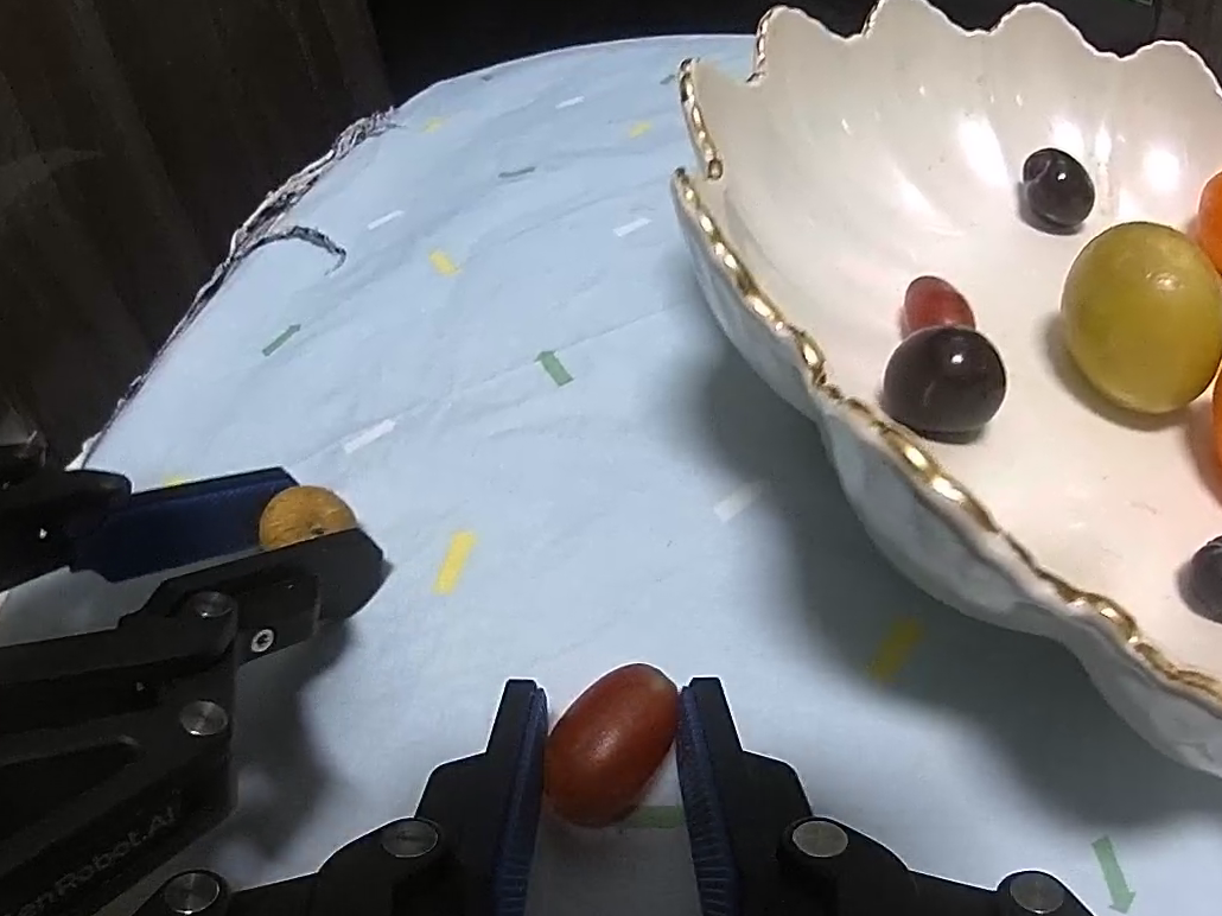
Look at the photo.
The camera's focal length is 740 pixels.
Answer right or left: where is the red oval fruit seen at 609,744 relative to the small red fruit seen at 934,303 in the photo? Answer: Left
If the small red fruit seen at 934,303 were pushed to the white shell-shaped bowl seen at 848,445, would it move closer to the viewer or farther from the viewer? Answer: Closer
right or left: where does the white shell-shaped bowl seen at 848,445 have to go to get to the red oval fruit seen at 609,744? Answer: Left
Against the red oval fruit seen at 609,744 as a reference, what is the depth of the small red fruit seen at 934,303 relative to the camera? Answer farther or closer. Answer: Farther
